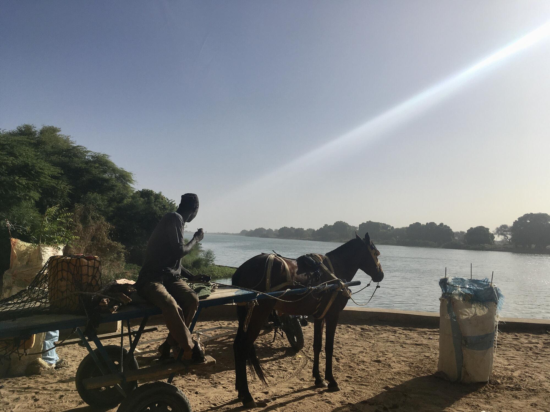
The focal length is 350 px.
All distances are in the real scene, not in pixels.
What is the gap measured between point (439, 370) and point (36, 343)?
19.1 feet

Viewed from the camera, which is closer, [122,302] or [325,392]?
[122,302]

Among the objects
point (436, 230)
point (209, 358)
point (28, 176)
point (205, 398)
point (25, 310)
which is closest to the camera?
point (25, 310)

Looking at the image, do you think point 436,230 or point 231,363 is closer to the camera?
point 231,363

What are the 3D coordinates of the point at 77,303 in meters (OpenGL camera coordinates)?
(-1.71, -0.85, -3.03)

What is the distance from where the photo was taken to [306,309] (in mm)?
4984

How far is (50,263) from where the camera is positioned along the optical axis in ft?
10.3

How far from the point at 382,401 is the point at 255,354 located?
175 centimetres

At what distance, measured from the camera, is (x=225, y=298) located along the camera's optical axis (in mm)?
3631

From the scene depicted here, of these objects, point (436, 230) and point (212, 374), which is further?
point (436, 230)

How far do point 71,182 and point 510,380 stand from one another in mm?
31887

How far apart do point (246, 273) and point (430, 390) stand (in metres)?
3.02

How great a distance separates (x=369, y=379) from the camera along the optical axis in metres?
5.30

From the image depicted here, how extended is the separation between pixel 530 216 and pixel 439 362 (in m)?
77.7

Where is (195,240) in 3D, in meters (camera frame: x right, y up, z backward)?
(-0.86, -0.38, -3.79)

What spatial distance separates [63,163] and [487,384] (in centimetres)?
3374

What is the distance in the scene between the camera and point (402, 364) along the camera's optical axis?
5.96 meters

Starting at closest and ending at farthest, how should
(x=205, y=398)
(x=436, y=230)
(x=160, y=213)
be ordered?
(x=205, y=398) → (x=160, y=213) → (x=436, y=230)

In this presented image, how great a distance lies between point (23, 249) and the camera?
515cm

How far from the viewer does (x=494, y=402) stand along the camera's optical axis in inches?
178

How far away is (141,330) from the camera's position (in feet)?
11.9

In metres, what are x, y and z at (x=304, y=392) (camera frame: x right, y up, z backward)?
(0.41, -2.55, -4.76)

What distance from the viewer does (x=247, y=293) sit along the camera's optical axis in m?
3.87
